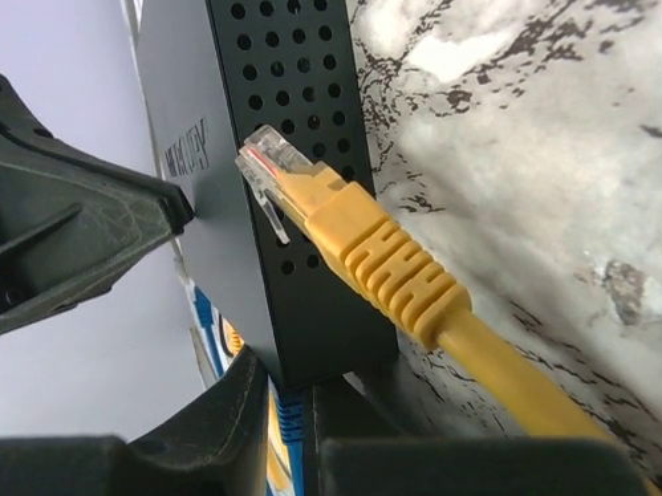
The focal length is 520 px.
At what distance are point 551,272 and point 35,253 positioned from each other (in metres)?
0.175

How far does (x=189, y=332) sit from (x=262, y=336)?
0.647 m

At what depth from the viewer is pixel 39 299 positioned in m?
0.179

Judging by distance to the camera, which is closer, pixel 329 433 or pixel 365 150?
pixel 329 433

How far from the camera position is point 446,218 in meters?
0.081

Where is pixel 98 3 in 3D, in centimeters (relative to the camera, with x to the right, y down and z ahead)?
(-25.5, -26.9, 57.4)

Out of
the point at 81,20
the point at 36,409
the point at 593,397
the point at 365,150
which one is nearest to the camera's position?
the point at 593,397

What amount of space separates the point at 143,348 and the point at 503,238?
70.8 cm

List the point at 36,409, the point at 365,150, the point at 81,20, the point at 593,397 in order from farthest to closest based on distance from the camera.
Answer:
the point at 36,409 > the point at 81,20 > the point at 365,150 > the point at 593,397

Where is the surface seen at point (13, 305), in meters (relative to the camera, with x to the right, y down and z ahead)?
(-0.114, 0.021, 0.180)

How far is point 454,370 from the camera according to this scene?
0.089 meters

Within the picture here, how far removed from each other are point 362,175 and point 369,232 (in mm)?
34

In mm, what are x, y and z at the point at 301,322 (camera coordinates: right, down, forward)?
(-6, 15, 102)

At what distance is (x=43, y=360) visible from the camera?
0.654 meters

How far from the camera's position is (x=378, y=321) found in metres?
0.106

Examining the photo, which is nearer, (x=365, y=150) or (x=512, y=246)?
(x=512, y=246)

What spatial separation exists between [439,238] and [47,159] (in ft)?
0.488

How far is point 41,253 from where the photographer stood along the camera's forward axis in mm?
178

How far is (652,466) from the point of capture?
55 millimetres

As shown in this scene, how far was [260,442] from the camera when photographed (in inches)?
4.14

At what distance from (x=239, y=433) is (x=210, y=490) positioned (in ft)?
0.076

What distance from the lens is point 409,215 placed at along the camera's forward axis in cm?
9.1

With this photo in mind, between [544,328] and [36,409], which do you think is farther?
[36,409]
